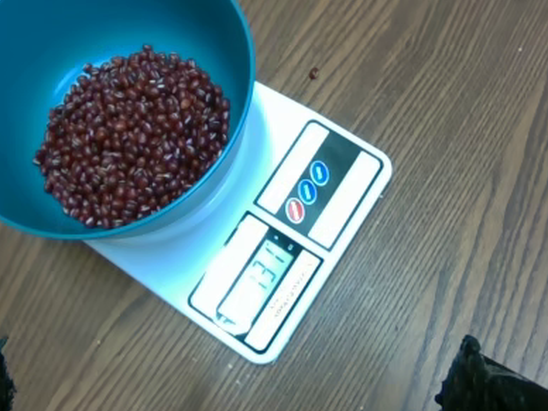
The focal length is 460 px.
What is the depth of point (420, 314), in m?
0.272
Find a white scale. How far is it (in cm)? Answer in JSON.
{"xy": [237, 263], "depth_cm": 27.8}
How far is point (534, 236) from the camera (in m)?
0.274
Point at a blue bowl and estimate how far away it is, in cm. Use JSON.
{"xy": [96, 4], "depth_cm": 28.3}
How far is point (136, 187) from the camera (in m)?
0.265
